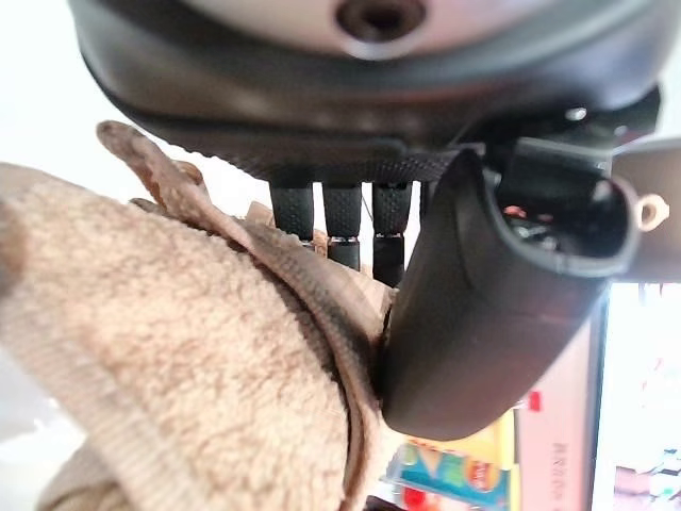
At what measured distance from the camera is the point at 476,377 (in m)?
0.066

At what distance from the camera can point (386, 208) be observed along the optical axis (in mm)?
126

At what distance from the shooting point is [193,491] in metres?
0.056

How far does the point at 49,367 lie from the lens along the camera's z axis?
51 millimetres

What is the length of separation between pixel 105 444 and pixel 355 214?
0.097 m

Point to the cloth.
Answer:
(171, 363)

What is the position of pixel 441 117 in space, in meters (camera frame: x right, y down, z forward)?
(0.014, -0.025, 0.054)

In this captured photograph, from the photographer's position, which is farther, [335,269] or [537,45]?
[335,269]

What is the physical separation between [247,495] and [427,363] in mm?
43

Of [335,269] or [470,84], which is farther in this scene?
[335,269]

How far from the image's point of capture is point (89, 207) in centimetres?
6.3

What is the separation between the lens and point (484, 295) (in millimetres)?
54

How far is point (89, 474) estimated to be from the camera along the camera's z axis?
2.34 inches

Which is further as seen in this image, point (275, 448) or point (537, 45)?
point (275, 448)

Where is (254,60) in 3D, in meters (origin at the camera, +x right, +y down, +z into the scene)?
(-0.015, -0.030, 0.047)

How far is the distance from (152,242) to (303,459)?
5.8 centimetres

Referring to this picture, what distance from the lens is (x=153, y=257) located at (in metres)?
0.068
